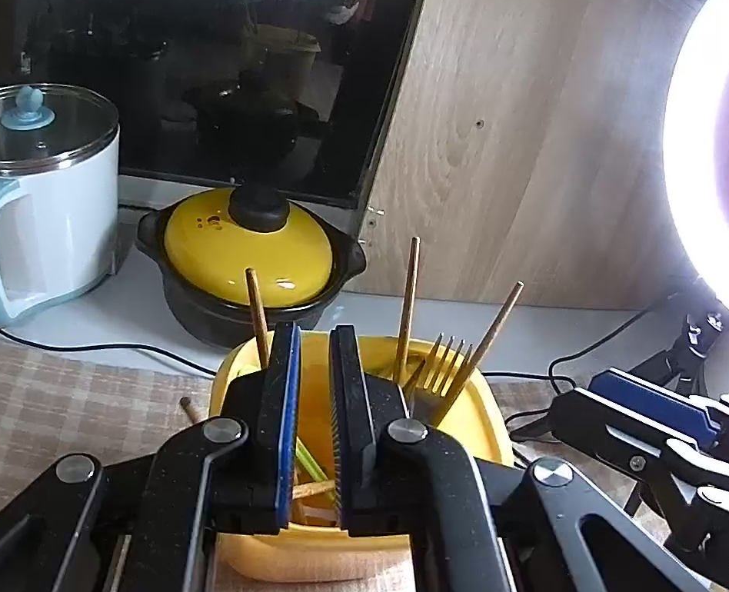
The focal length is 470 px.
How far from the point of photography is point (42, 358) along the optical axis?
314 millimetres

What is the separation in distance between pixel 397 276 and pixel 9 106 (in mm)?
419

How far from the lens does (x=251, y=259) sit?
1.146 ft

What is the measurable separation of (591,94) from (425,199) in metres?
0.218

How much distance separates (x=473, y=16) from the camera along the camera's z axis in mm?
360

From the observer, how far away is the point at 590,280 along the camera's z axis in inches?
23.46

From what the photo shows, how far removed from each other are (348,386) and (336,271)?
12.44 inches

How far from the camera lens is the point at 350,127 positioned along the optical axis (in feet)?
1.689

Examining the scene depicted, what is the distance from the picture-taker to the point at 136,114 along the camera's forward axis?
45.1cm

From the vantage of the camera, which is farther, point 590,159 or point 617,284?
point 617,284

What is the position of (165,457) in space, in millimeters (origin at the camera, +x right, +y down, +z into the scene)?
(-32, 28, 71)

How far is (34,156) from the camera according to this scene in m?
0.264

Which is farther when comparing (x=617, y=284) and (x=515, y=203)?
(x=617, y=284)

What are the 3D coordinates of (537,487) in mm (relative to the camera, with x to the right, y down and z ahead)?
(28, 32, 70)

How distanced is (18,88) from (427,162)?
40.0 centimetres

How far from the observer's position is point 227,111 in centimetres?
47.4
